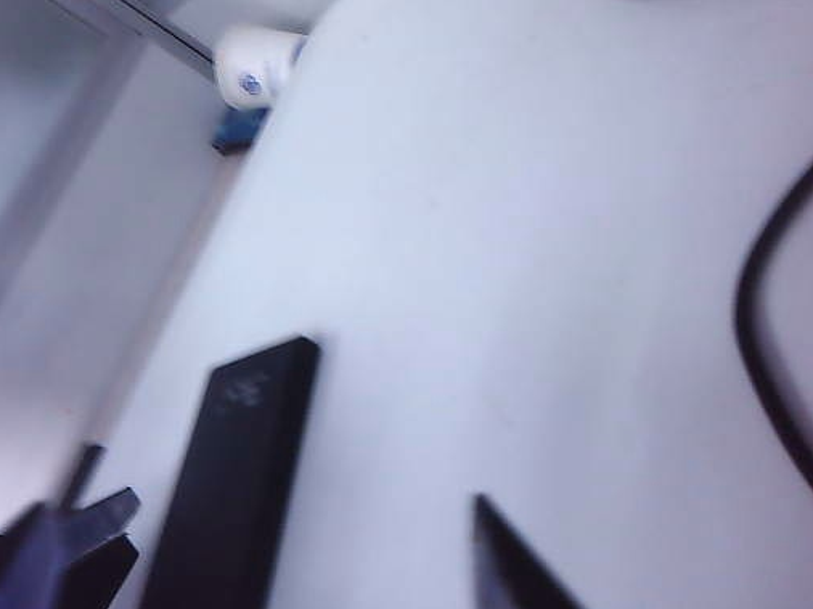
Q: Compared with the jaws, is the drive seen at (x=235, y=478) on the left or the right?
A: left
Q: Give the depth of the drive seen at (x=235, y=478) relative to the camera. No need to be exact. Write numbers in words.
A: thirty-one centimetres
